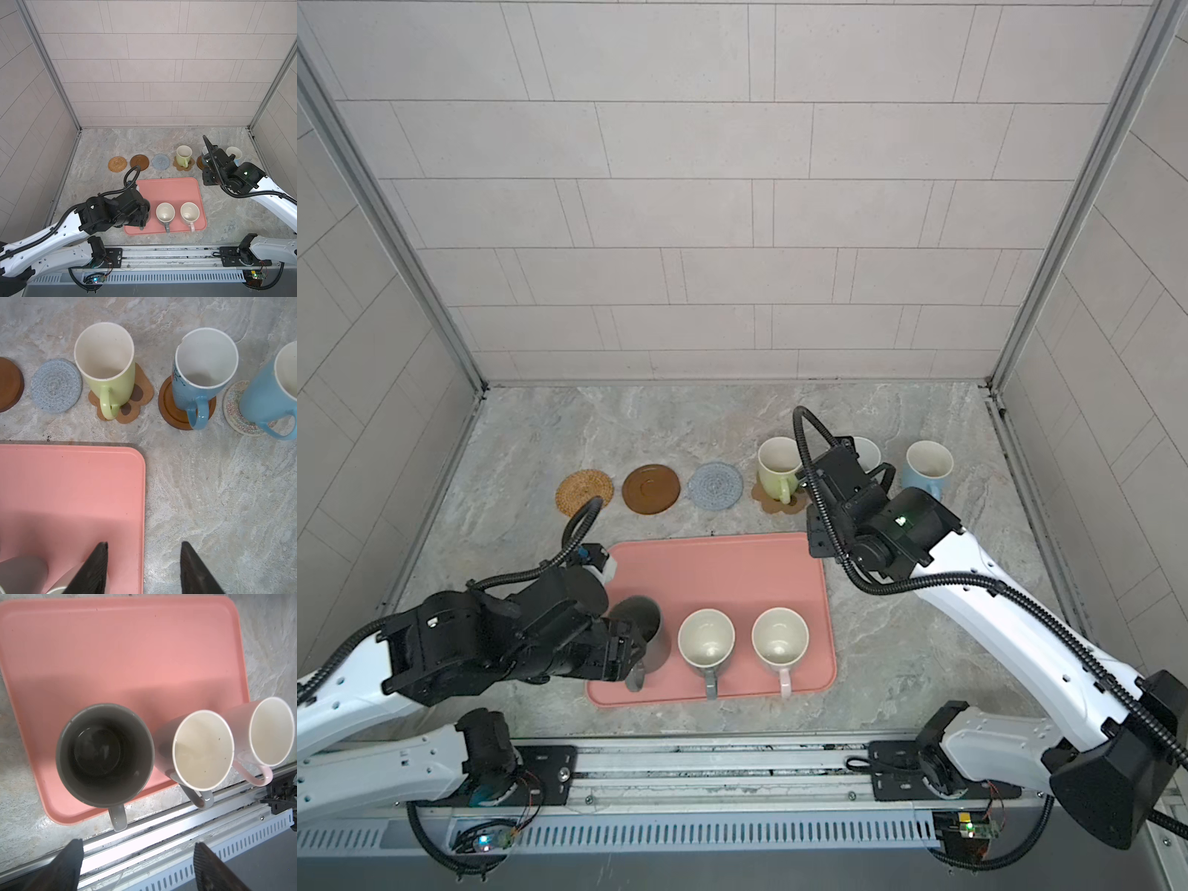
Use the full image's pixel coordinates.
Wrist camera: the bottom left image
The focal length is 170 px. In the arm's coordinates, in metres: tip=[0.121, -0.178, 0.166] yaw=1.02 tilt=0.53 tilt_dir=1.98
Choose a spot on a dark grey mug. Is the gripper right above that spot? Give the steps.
Dark grey mug: at (105, 754)
Spot straight below the gripper: (113, 805)
Error right in the image ~ 0.005 m, after correcting for the viewing angle (in raw pixels, the point is left of the landing spot)
Error up in the image ~ 0.041 m
Image right, in the arm's axes = (cos(yaw), sin(yaw)) = (cos(1.02), sin(1.02)) = (0.523, 0.852)
Image up, in the arm's axes = (-sin(yaw), cos(yaw)) = (-0.852, 0.523)
Move = error right * image right + error up * image up = 0.005 * (0.523, 0.852) + 0.041 * (-0.852, 0.523) = (-0.032, 0.026) m
Goal = tip + move = (0.121, -0.178) + (-0.032, 0.026) = (0.089, -0.152) m
Length of the move = sqrt((-0.032)**2 + 0.026**2) = 0.041 m
Lined up (within 0.02 m)? 0.041 >= 0.02, so no
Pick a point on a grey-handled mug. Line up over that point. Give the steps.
Grey-handled mug: at (203, 749)
Spot straight below the gripper: (113, 805)
Error right in the image ~ 0.132 m
Error up in the image ~ 0.047 m
Image right, in the arm's axes = (cos(yaw), sin(yaw)) = (cos(1.02), sin(1.02)) = (0.523, 0.852)
Image up, in the arm's axes = (-sin(yaw), cos(yaw)) = (-0.852, 0.523)
Move = error right * image right + error up * image up = 0.132 * (0.523, 0.852) + 0.047 * (-0.852, 0.523) = (0.029, 0.137) m
Goal = tip + move = (0.121, -0.178) + (0.029, 0.137) = (0.150, -0.041) m
Length of the move = sqrt(0.029**2 + 0.137**2) = 0.140 m
Lined up to begin with (within 0.02 m)? 0.140 >= 0.02, so no
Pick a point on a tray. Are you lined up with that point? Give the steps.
Tray: at (114, 658)
Spot straight below the gripper: (113, 805)
Error right in the image ~ 0.021 m
Error up in the image ~ 0.175 m
Image right, in the arm's axes = (cos(yaw), sin(yaw)) = (cos(1.02), sin(1.02)) = (0.523, 0.852)
Image up, in the arm's axes = (-sin(yaw), cos(yaw)) = (-0.852, 0.523)
Move = error right * image right + error up * image up = 0.021 * (0.523, 0.852) + 0.175 * (-0.852, 0.523) = (-0.138, 0.109) m
Goal = tip + move = (0.121, -0.178) + (-0.138, 0.109) = (-0.017, -0.069) m
Length of the move = sqrt((-0.138)**2 + 0.109**2) = 0.176 m
Lined up (within 0.02 m)? 0.176 >= 0.02, so no
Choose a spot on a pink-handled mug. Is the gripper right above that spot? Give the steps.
Pink-handled mug: at (272, 731)
Spot straight below the gripper: (113, 805)
Error right in the image ~ 0.238 m
Error up in the image ~ 0.071 m
Image right, in the arm's axes = (cos(yaw), sin(yaw)) = (cos(1.02), sin(1.02)) = (0.523, 0.852)
Image up, in the arm's axes = (-sin(yaw), cos(yaw)) = (-0.852, 0.523)
Move = error right * image right + error up * image up = 0.238 * (0.523, 0.852) + 0.071 * (-0.852, 0.523) = (0.064, 0.240) m
Goal = tip + move = (0.121, -0.178) + (0.064, 0.240) = (0.185, 0.062) m
Length of the move = sqrt(0.064**2 + 0.240**2) = 0.248 m
Lined up (within 0.02 m)? 0.248 >= 0.02, so no
